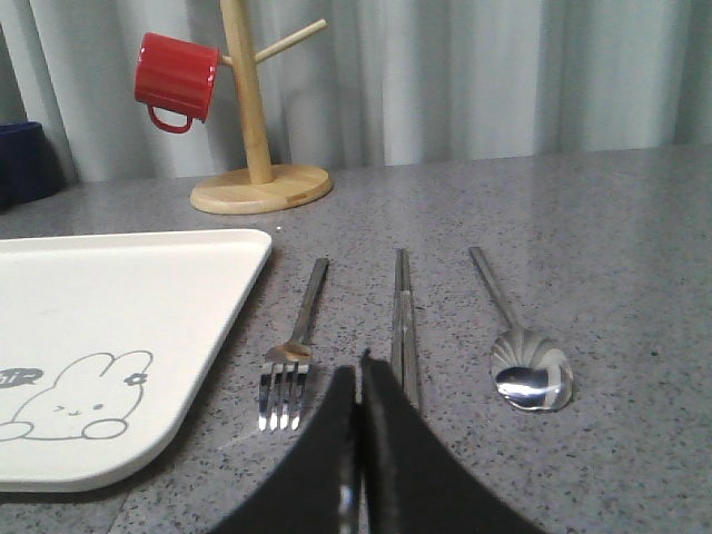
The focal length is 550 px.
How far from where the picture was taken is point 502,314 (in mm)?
324

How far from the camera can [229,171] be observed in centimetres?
63.6

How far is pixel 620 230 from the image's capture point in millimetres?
425

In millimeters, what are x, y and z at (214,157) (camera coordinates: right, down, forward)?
(-170, -119, 676)

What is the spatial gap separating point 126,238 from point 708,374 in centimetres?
41.4

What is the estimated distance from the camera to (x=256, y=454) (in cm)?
23.5

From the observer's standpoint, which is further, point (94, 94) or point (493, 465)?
point (94, 94)

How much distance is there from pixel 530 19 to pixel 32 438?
578 millimetres

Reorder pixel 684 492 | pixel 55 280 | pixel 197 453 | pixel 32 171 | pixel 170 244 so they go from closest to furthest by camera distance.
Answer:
pixel 684 492 → pixel 197 453 → pixel 55 280 → pixel 170 244 → pixel 32 171

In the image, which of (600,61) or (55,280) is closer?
(55,280)

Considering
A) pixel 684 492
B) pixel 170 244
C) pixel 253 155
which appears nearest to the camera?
pixel 684 492

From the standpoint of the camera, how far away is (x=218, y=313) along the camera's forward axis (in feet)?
1.15

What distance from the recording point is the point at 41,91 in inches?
25.87

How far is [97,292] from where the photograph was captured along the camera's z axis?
391 millimetres

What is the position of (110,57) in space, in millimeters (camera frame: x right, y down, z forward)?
(-283, -230, 646)

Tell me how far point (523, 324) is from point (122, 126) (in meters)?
0.56

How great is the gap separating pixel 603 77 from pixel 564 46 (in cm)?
5.7

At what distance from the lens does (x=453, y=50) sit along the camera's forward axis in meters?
0.61

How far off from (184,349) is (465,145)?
0.45 m

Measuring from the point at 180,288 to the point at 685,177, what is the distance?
47.3 cm

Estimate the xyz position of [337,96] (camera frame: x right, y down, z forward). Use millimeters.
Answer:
(-17, -185, 642)

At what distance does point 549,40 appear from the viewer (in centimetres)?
59.4

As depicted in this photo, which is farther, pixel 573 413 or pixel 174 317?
pixel 174 317
